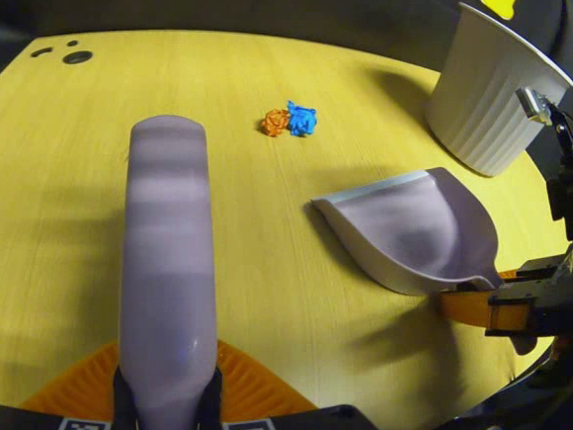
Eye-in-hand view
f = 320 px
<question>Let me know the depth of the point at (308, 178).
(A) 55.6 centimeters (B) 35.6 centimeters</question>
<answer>B</answer>
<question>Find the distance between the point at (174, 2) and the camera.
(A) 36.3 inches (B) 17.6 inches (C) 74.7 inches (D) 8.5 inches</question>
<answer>B</answer>
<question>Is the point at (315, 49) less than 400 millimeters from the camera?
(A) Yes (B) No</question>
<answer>B</answer>
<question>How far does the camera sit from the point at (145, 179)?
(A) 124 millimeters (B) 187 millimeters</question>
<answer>A</answer>
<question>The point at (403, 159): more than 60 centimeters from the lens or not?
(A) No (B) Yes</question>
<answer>A</answer>
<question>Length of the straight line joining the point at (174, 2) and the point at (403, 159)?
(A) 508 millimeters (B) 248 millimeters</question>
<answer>A</answer>
